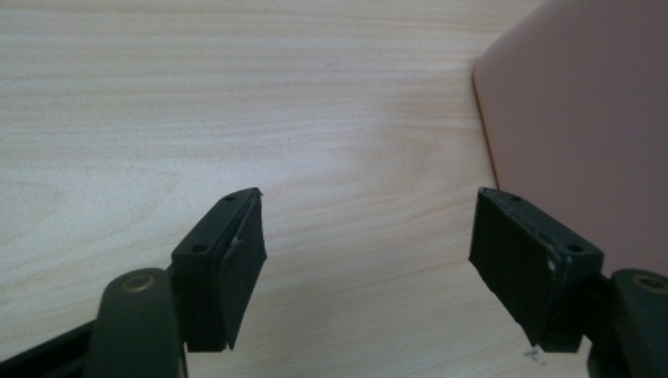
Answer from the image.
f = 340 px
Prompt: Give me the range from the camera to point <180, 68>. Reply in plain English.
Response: 6 inches or so.

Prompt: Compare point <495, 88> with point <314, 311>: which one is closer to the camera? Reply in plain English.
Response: Pretty sure it's point <314, 311>.

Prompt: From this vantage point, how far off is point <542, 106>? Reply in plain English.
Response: About 6 inches.

